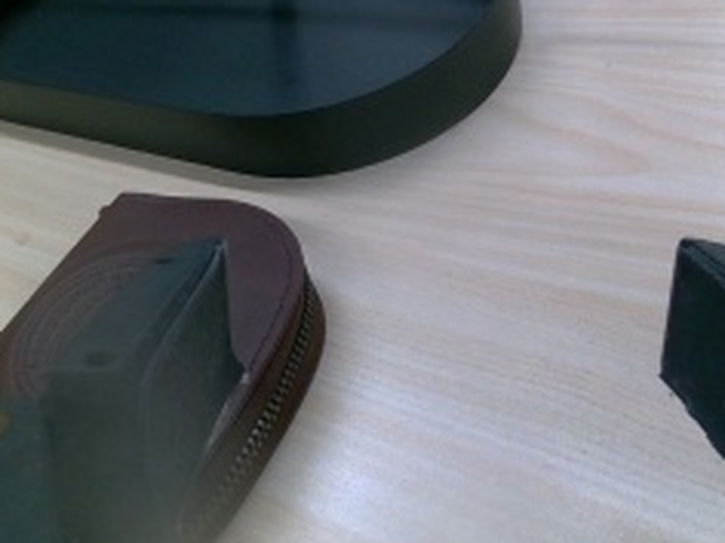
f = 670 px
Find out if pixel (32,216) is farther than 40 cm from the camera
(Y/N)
N
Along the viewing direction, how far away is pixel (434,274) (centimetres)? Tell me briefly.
20 cm.
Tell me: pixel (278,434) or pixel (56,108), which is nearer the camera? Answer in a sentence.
Pixel (278,434) is nearer.
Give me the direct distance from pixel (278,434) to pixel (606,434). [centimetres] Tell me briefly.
Roughly 8 cm in a straight line.
